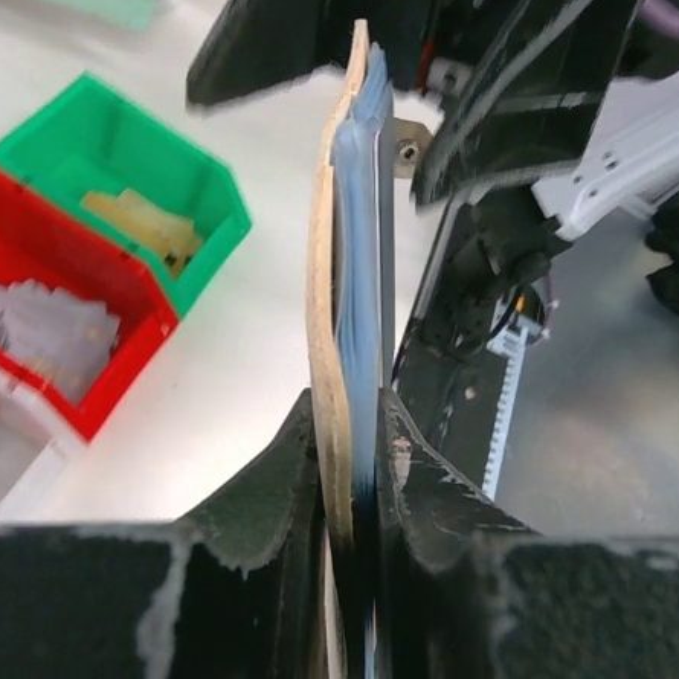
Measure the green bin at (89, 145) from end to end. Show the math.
Real span ≈ 18.0 cm
Opposite edges: (42, 110), (225, 259)
Apparent span = √((225 - 42)² + (259 - 110)²) = 236 px
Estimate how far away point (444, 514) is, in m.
0.078
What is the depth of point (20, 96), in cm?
59.1
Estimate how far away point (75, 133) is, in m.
0.555
